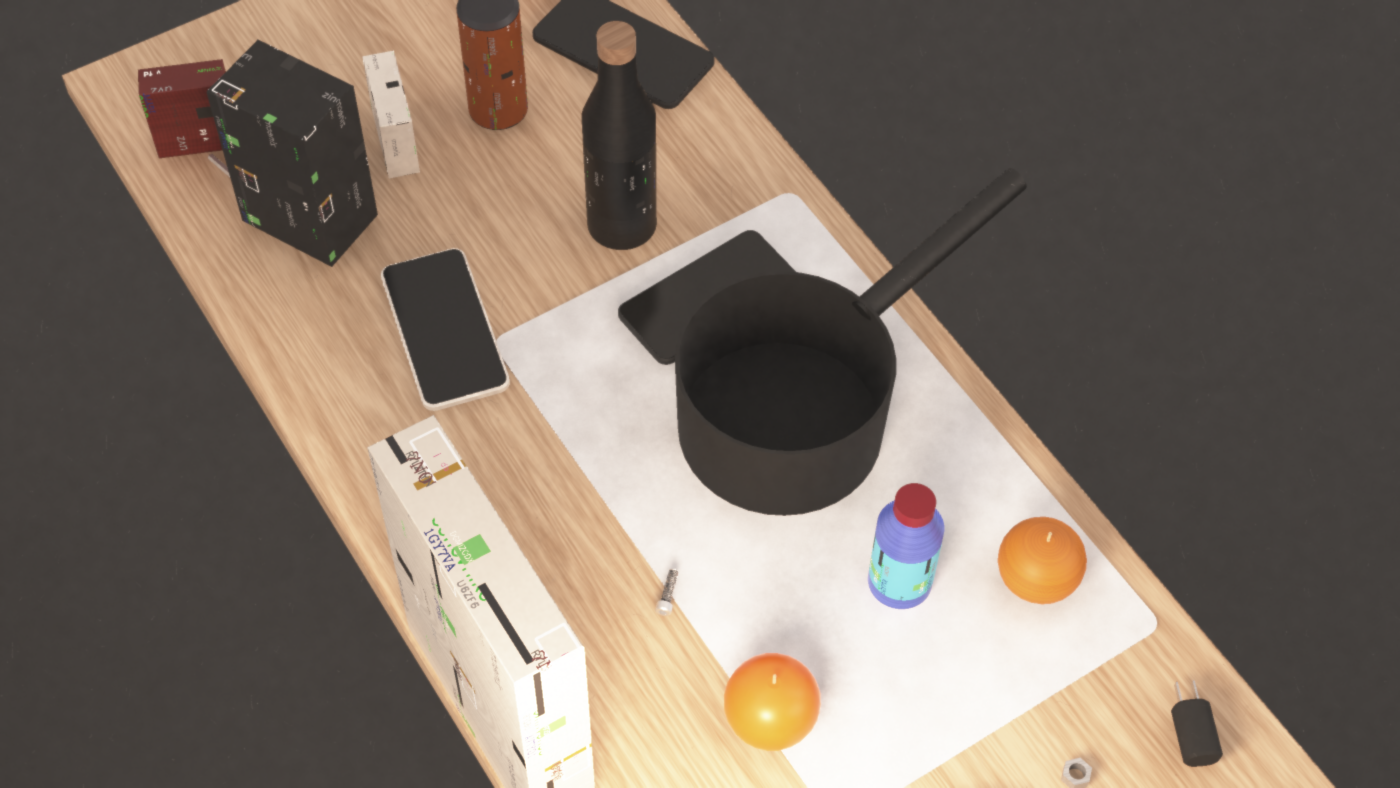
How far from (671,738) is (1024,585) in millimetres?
286

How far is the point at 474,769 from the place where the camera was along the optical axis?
2478 mm

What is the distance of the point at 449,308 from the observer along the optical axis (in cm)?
171.3

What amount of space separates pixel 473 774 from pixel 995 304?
978 mm

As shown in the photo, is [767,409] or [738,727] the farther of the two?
[767,409]

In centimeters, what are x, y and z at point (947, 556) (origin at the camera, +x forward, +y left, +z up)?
(159.7, -19.1, -12.6)

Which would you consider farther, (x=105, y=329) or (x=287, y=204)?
(x=105, y=329)

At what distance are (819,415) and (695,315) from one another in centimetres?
13.8

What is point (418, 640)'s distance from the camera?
60.73 inches

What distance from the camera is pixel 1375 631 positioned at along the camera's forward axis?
2.595 meters

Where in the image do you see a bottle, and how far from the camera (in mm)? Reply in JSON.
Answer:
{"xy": [906, 548], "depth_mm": 1499}

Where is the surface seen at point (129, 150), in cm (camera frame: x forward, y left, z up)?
(181.3, 50.1, 21.4)

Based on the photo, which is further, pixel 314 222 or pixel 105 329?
pixel 105 329

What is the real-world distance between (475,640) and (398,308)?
0.477 meters

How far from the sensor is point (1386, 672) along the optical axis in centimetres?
256.4

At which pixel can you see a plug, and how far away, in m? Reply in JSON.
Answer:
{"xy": [1196, 730], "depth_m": 1.494}

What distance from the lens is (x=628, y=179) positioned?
5.518 ft

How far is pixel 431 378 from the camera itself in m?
1.674

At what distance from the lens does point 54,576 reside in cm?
261.5
